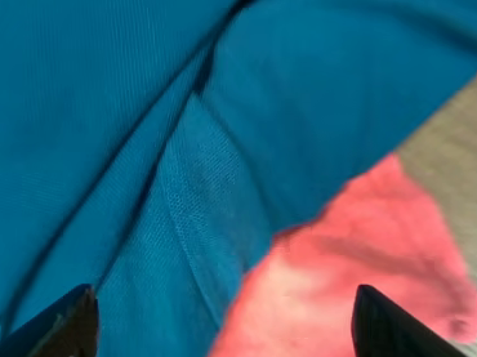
**Question:** Is the blue cloth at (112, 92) within 3 cm of the gripper's line of approach?
**Answer:** No

**Question:** Give me the depth of the blue cloth.
**Answer:** Seen from the camera, the blue cloth lies at a depth of 13.4 cm.

